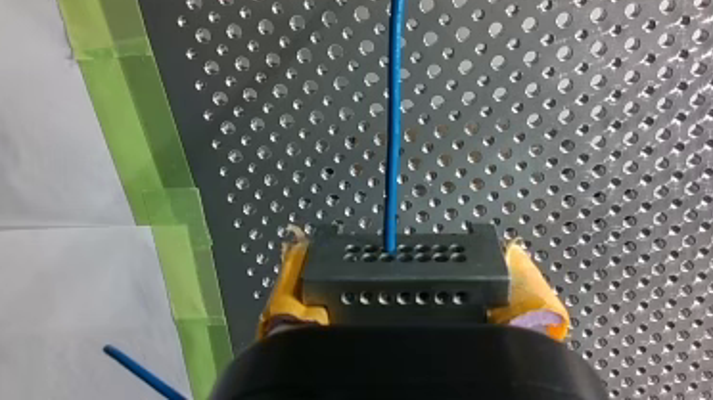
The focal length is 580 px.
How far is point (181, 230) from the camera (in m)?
0.416
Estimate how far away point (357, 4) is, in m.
0.349
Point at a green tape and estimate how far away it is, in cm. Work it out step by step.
Location: (138, 133)
Edge pixels: (118, 171), (182, 151)
Span in the image = √((182 - 118)² + (171 - 151)²) = 67 px
Real span ≈ 4.9 cm
Distance from the camera = focal length · real span / span in the image = 580 · 4.9 / 67 = 42.4 cm
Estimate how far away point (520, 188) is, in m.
0.392
